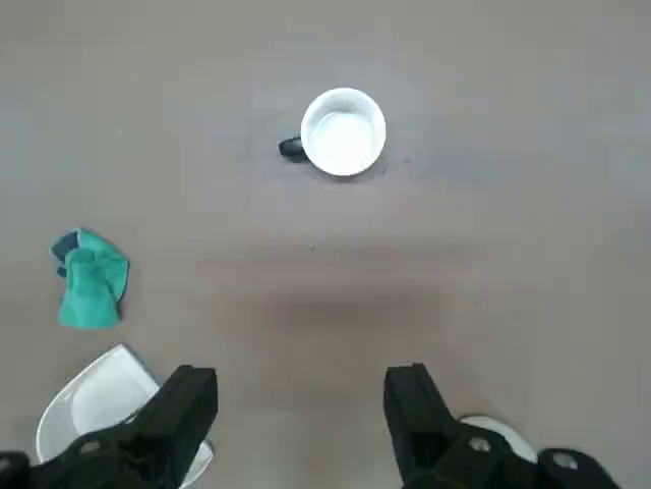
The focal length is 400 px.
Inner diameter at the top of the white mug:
8.8 centimetres
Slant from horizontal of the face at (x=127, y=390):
1°
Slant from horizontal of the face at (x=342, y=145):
2°
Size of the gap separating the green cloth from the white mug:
26.3 centimetres
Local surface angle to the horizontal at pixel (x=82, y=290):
6°
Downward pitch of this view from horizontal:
80°
